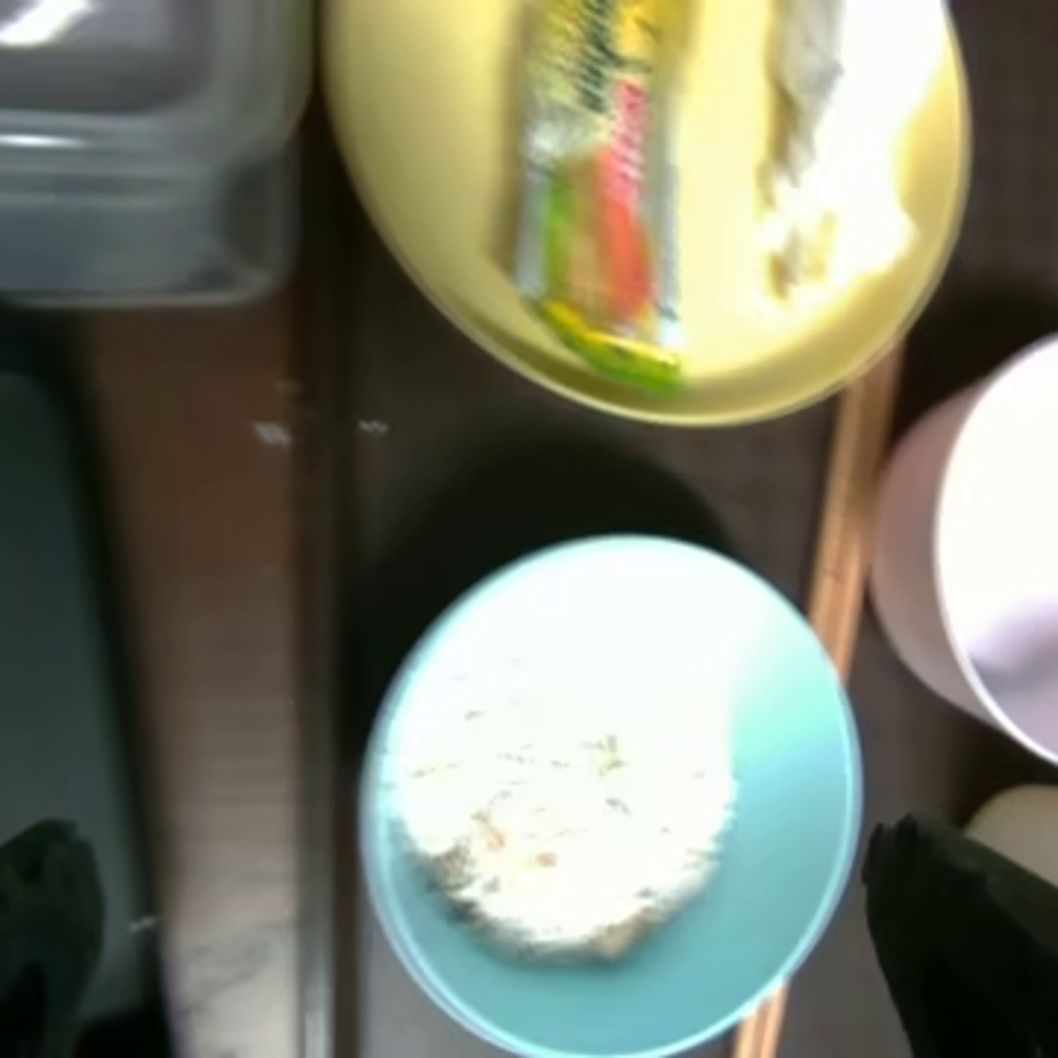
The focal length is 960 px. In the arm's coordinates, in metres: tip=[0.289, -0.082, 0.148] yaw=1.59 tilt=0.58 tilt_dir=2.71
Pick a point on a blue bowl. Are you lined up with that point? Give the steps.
Blue bowl: pixel (642, 603)
Going straight down, the gripper lands at: (304, 692)
Gap right in the picture ~ 0.080 m
Gap up in the picture ~ 0.024 m
Picture right, in the arm's axes = (cos(yaw), sin(yaw)) = (cos(1.59), sin(1.59)) = (-0.019, 1.000)
Picture up, in the arm's axes = (-sin(yaw), cos(yaw)) = (-1.000, -0.019)
Move = gap right * picture right + gap up * picture up = 0.080 * (-0.019, 1.000) + 0.024 * (-1.000, -0.019) = (-0.026, 0.080) m
Goal = tip + move = (0.289, -0.082) + (-0.026, 0.080) = (0.263, -0.002) m
Length of the move = sqrt((-0.026)**2 + 0.080**2) = 0.084 m
Lined up (within 0.02 m)? 0.084 >= 0.02, so no
